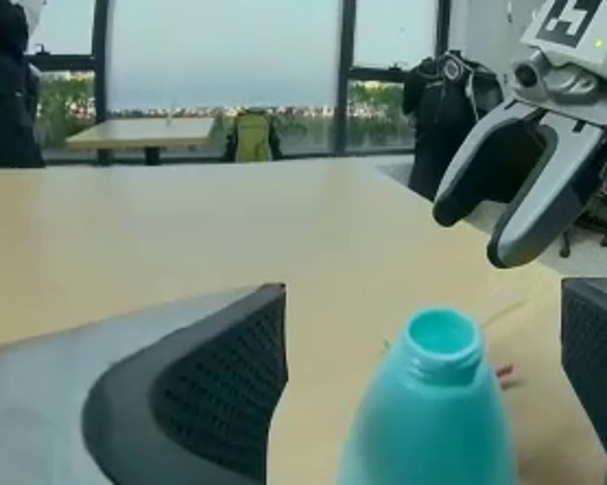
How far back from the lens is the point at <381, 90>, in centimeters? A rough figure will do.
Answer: I'd say 254 cm.
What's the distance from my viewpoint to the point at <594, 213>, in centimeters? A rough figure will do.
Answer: I'd estimate 185 cm.
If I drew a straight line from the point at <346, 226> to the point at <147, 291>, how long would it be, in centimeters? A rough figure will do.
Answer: 30 cm or so.
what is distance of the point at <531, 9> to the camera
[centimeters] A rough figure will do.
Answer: Estimated at 166 cm.
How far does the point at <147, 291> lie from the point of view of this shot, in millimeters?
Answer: Approximately 430 mm.
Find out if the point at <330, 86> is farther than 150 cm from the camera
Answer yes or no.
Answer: Yes.
